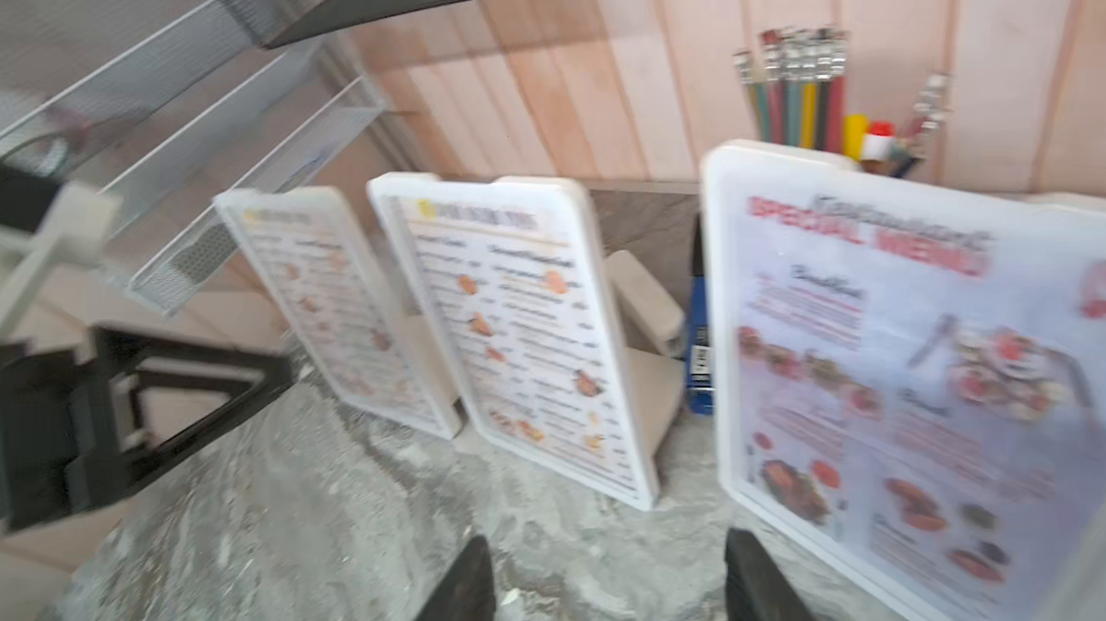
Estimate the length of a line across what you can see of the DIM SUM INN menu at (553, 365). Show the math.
Real span ~ 22.0 cm
Edges: (473, 184), (611, 496)
Span in the image = sqrt((611 - 473)**2 + (496 - 184)**2) = 341 px
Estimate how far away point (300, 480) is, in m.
0.49
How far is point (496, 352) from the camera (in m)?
0.34
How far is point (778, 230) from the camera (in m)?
0.21
